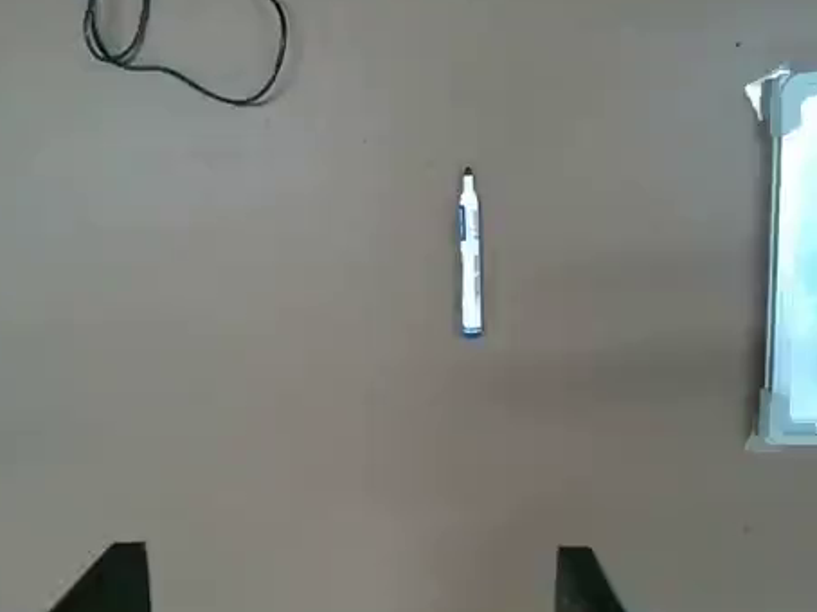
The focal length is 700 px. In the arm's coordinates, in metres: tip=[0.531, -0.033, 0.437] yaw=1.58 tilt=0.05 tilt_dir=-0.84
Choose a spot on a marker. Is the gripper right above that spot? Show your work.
Marker: at (468, 202)
Going straight down, the gripper lands at: (412, 308)
Gap right in the image ≈ 0.046 m
Gap up in the image ≈ 0.087 m
Image right, in the arm's axes = (cos(yaw), sin(yaw)) = (cos(1.58), sin(1.58)) = (-0.009, 1.000)
Image up, in the arm's axes = (-sin(yaw), cos(yaw)) = (-1.000, -0.009)
Move = gap right × image right + gap up × image up = 0.046 × (-0.009, 1.000) + 0.087 × (-1.000, -0.009) = (-0.087, 0.045) m
New position = tip + move = (0.531, -0.033) + (-0.087, 0.045) = (0.444, 0.012) m
Distance to move = √((-0.087)² + 0.045²) = 0.098 m
Lined up (within 0.02 m)? 0.098 ≥ 0.02, so no
